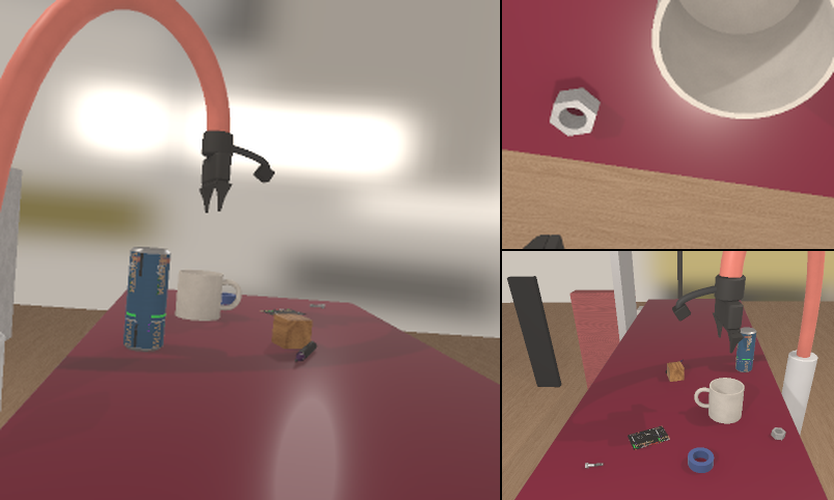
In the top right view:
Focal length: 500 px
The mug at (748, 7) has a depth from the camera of 27.5cm.
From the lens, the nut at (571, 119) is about 33.4cm away.
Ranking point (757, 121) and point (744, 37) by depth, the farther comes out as point (757, 121).
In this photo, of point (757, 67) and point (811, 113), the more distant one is point (811, 113).
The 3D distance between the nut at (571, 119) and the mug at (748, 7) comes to 13.7cm.
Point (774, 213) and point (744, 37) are 145.6cm apart.
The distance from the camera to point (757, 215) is 167.1cm.
